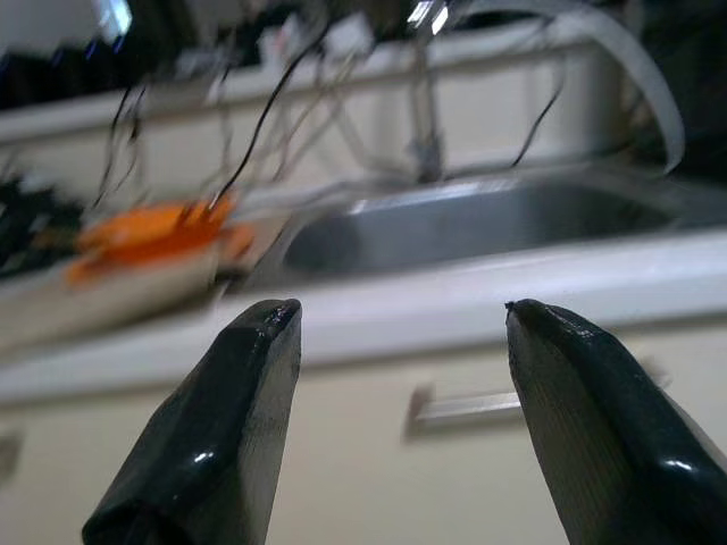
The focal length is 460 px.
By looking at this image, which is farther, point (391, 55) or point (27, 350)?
point (391, 55)

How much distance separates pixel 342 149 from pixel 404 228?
19.5 centimetres

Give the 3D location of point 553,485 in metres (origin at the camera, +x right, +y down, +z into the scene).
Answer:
(0.033, 0.037, 0.080)

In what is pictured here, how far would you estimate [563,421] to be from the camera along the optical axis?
0.08 meters

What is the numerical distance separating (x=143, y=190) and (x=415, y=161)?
51.6 cm

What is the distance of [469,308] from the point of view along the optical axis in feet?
1.17

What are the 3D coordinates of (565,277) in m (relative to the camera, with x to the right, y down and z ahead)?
(0.157, 0.002, 0.365)

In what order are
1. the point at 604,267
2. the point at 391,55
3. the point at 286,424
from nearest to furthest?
1. the point at 286,424
2. the point at 604,267
3. the point at 391,55

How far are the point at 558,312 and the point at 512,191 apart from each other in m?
0.71

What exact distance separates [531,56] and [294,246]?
0.51 metres

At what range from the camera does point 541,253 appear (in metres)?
0.41

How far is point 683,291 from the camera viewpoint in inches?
13.62

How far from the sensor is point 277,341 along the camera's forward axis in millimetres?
80

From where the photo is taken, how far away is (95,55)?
0.84m

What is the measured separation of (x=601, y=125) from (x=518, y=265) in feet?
1.84

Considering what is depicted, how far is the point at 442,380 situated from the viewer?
383 mm

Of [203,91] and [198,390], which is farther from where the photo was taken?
[203,91]

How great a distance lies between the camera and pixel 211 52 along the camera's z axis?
797 mm

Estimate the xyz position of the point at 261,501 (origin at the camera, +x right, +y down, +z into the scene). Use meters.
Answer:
(-0.016, 0.036, 0.072)

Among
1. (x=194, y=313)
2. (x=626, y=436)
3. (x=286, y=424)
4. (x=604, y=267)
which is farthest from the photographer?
(x=194, y=313)

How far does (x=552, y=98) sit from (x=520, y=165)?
122 millimetres

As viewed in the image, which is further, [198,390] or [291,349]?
[291,349]

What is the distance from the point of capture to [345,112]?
816 mm
